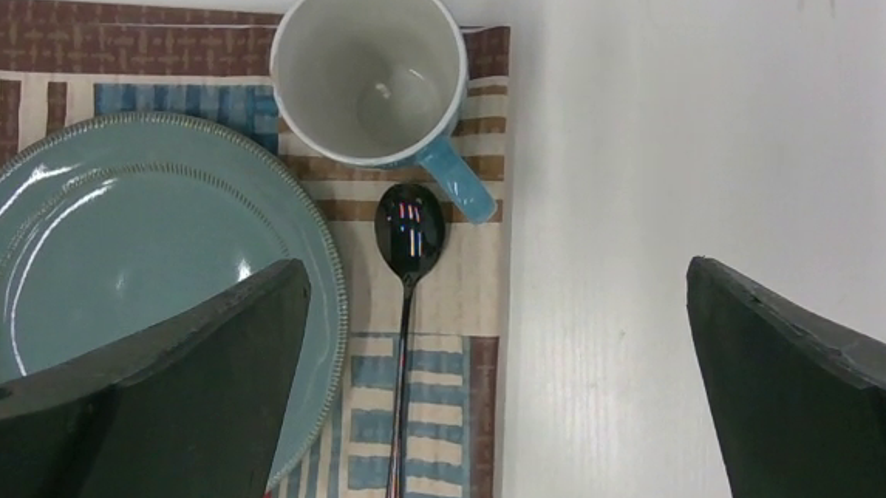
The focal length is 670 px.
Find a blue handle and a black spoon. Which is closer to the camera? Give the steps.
Blue handle: pixel (438, 158), depth: about 29.3 cm
Black spoon: pixel (410, 228), depth: about 35.5 cm
Compare the depths: 29.3 < 35.5
Closer to the camera: blue handle
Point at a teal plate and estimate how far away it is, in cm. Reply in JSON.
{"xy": [146, 208], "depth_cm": 36.3}
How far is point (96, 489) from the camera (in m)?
0.072
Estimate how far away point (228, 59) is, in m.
0.376
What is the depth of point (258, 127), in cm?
37.3
